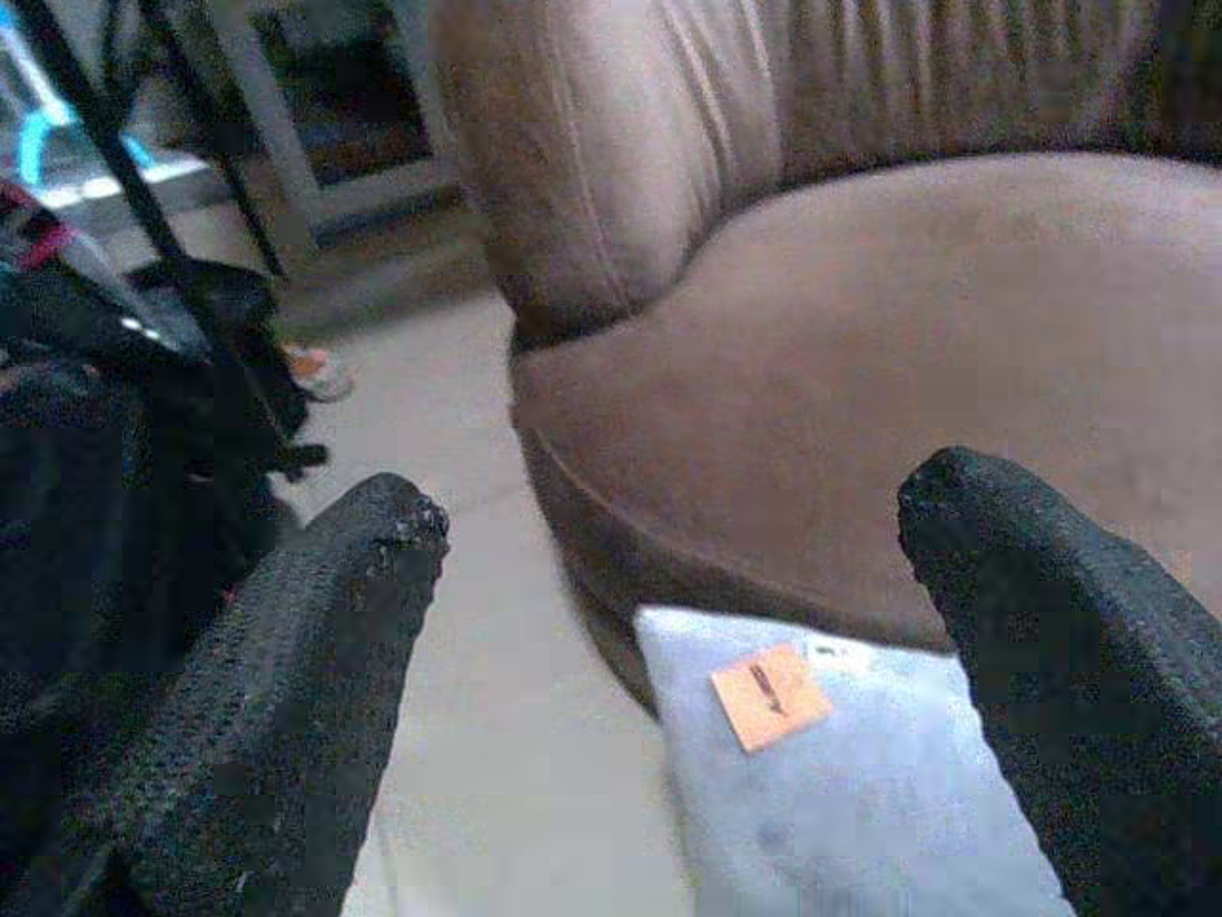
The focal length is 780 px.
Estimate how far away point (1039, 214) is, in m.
0.636
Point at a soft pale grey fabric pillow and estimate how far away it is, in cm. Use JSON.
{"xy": [881, 810], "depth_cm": 37.8}
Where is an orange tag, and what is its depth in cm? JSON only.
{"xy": [770, 696], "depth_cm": 41.7}
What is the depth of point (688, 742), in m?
0.433
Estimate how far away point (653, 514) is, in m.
0.505
